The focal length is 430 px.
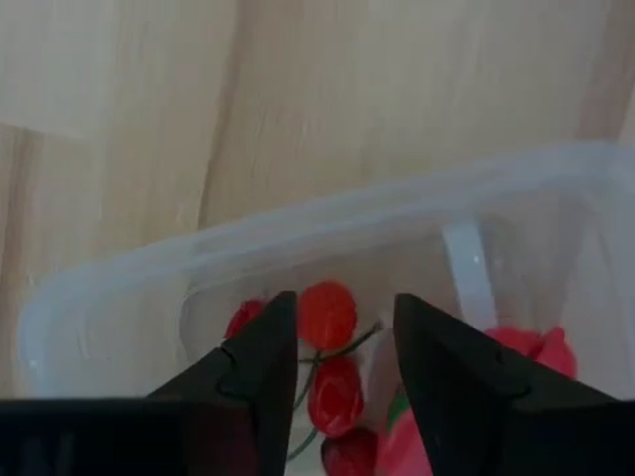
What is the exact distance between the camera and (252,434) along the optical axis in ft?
0.191

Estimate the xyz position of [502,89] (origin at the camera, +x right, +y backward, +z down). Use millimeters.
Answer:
(64, -149, -51)

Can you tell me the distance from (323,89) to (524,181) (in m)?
0.078

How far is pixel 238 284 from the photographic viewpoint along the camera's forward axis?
0.164 meters

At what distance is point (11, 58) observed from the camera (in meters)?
0.161

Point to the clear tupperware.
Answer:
[622, 212]

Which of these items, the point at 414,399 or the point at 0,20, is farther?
the point at 0,20

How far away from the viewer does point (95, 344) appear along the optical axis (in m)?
0.172

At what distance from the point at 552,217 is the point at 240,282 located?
0.380ft

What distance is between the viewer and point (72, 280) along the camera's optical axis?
16.9 cm

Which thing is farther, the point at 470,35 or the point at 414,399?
the point at 470,35

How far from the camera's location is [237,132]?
15.8 centimetres

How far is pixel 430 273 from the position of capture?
0.518ft

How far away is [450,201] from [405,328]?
0.073m

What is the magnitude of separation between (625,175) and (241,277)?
14.1 cm

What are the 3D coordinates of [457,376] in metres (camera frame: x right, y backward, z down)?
(0.023, -0.071, 0.023)

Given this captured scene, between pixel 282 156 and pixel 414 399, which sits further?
pixel 282 156

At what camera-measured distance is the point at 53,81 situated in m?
0.161
